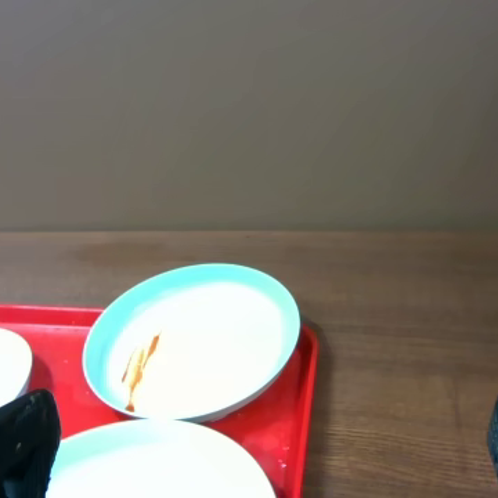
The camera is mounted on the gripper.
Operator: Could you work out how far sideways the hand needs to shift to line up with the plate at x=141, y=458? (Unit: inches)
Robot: left 3.4 in
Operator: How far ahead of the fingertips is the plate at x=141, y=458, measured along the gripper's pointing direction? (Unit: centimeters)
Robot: 13.5 cm
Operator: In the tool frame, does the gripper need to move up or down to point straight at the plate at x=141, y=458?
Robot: down
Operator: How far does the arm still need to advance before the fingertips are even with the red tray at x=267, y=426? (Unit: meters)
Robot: 0.165 m
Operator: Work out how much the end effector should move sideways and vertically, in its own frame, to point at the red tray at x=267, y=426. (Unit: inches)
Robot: left 0.2 in; down 7.0 in
